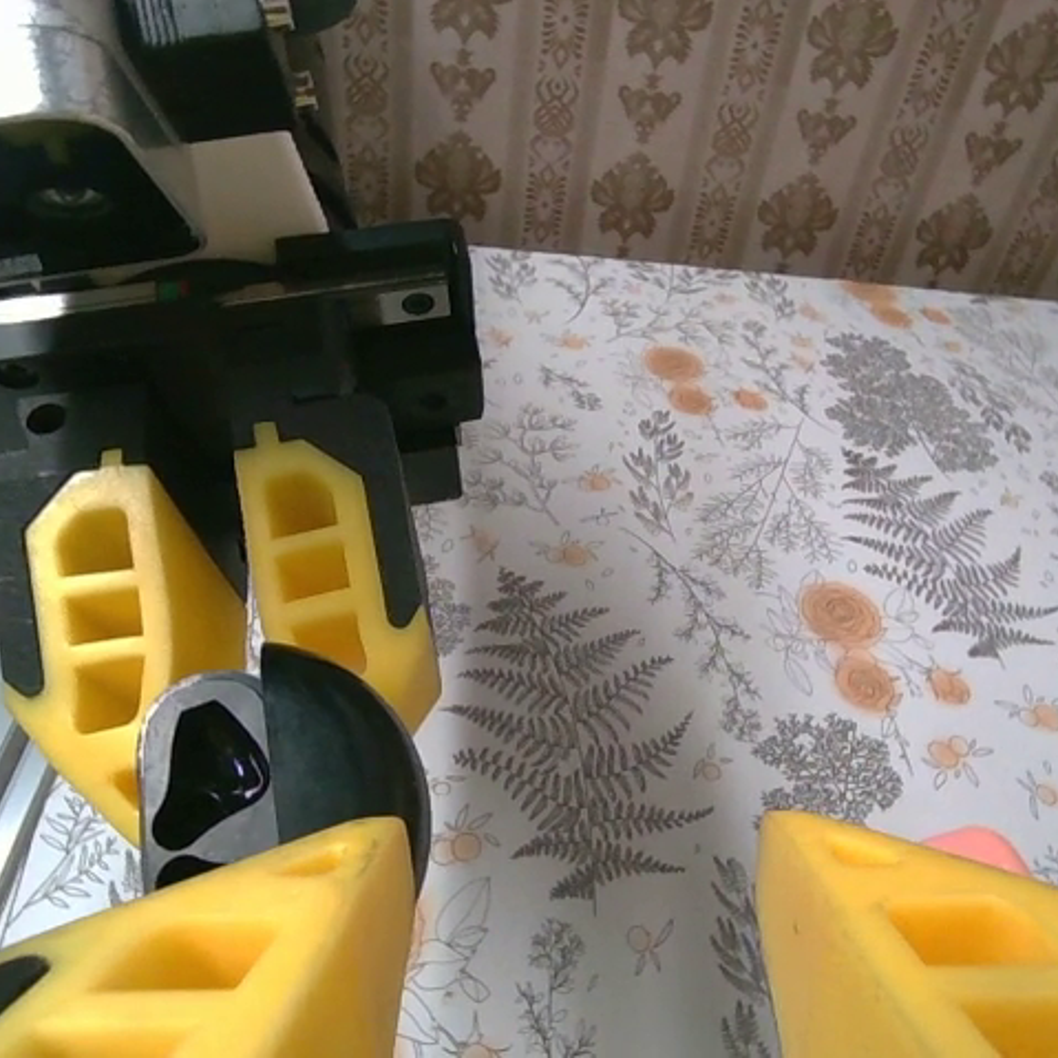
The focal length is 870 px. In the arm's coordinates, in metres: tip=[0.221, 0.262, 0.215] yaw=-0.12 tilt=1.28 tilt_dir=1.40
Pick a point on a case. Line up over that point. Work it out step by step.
Case: pixel (272, 760)
Going straight down, the gripper lands: below the picture
Error right in the picture: about -0.038 m
Error up in the picture: about 0.018 m
Picture right, in the arm's axes = (cos(yaw), sin(yaw)) = (cos(-0.12), sin(-0.12)) = (0.993, -0.120)
Picture up, in the arm's axes = (-sin(yaw), cos(yaw)) = (0.120, 0.993)
Move = error right * picture right + error up * picture up = -0.038 * (0.993, -0.120) + 0.018 * (0.120, 0.993) = (-0.036, 0.022) m
Target = tip + move = (0.221, 0.262) + (-0.036, 0.022) = (0.185, 0.284) m
Length of the move = sqrt((-0.036)^2 + 0.022^2) = 0.042 m
Lined up already (within 0.02 m)? 0.042 >= 0.02, so no
